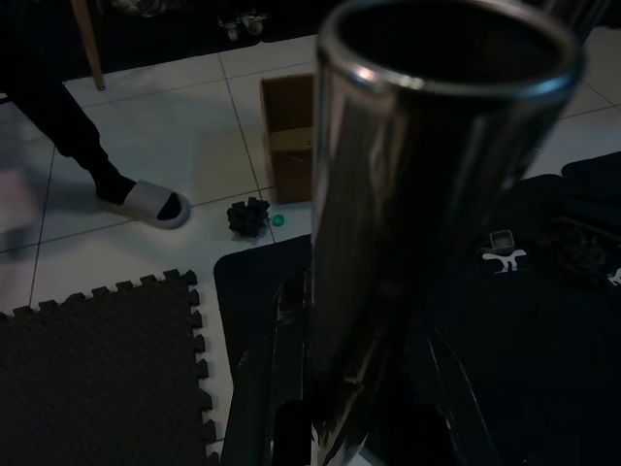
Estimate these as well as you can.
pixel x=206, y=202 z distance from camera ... 102.2 cm
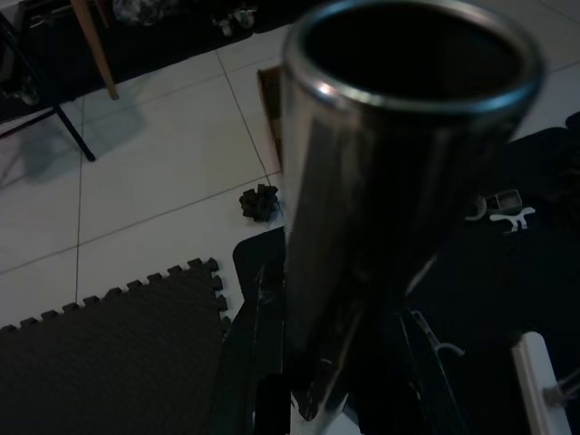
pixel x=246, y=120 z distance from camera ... 118.4 cm
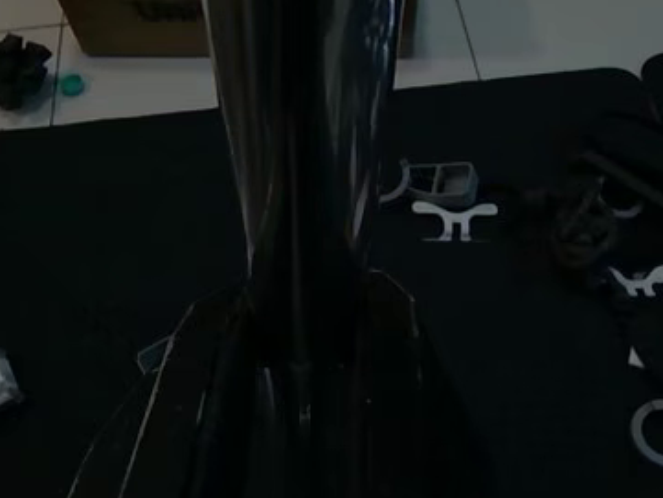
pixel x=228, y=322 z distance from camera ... 8.8 cm
